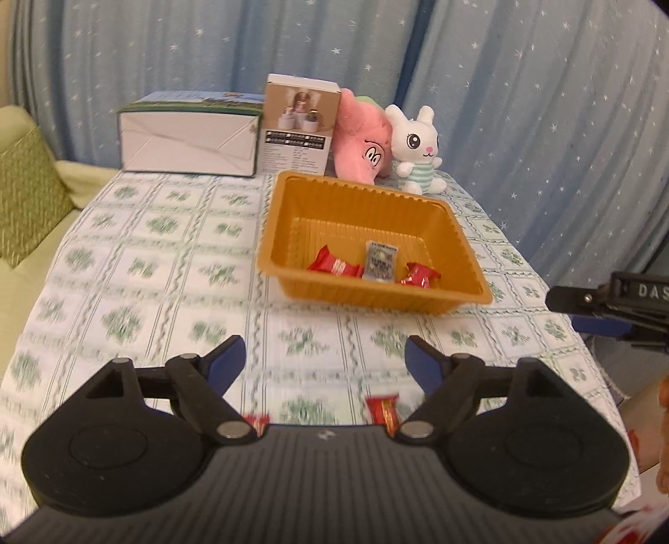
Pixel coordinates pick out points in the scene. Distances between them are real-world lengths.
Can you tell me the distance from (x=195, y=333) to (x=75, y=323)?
146 mm

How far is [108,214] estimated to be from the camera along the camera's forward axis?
1.290 ft

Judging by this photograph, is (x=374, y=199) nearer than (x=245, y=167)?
Yes

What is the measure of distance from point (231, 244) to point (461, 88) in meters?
0.663

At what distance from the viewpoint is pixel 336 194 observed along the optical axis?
0.453 metres

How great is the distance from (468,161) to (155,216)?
2.688 ft

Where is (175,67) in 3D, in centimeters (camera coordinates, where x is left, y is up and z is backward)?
(43.1, 56.7, -68.8)

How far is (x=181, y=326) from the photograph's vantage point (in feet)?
0.970

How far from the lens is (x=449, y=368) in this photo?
9.7 centimetres

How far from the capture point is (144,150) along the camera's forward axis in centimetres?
47.5

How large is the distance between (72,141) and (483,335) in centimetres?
143.3

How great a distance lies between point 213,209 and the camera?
455 millimetres

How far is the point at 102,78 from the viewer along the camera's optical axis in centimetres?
71.9

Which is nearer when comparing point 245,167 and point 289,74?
point 245,167

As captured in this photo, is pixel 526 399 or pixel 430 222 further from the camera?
pixel 430 222

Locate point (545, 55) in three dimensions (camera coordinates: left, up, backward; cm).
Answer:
(-60.6, 57.7, -54.5)

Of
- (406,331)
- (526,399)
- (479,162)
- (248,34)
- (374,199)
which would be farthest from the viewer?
(479,162)

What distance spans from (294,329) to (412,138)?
41.8 centimetres

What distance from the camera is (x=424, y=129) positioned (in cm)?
54.3

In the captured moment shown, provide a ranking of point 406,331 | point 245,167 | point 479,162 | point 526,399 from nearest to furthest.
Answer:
point 526,399, point 406,331, point 245,167, point 479,162

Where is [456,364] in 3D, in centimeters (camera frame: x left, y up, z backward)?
(-4.4, -3.4, -9.5)

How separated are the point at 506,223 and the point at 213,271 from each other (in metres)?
0.914

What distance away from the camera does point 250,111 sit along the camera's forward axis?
478 millimetres
